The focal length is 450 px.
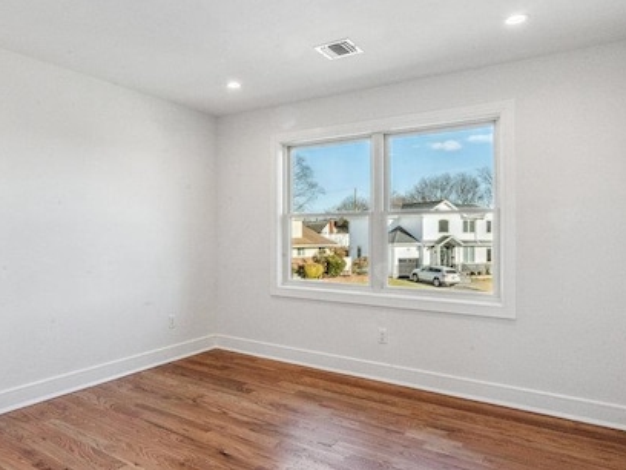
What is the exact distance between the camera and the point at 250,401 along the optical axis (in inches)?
131

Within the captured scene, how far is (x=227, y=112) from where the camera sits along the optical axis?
485 centimetres

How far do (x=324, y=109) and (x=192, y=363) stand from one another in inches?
108

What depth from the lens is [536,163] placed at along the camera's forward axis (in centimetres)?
351

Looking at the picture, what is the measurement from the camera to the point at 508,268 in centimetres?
356

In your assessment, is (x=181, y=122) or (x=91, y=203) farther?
(x=181, y=122)

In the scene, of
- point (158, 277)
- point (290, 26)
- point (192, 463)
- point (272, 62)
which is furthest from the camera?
point (158, 277)

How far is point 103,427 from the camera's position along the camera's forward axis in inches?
108

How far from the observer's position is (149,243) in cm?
413

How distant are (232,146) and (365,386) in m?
2.79

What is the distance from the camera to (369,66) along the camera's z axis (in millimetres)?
3650

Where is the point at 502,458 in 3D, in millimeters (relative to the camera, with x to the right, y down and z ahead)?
(1049, 1263, 2658)

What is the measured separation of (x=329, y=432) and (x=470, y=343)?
1422mm

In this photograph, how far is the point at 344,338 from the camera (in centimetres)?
419

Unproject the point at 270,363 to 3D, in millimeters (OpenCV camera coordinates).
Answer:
(-432, 1265, 4384)

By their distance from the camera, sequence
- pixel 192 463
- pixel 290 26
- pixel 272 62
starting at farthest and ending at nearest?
1. pixel 272 62
2. pixel 290 26
3. pixel 192 463

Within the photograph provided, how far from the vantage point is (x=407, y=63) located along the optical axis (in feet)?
11.8

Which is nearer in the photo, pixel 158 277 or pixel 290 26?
pixel 290 26

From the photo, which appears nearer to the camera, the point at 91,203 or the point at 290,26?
the point at 290,26

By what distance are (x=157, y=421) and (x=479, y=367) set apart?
243 centimetres

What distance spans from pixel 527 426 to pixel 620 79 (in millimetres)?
2354

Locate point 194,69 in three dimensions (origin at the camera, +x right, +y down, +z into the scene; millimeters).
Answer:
(-958, -1306, 3546)

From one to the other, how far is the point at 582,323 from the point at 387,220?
162 cm
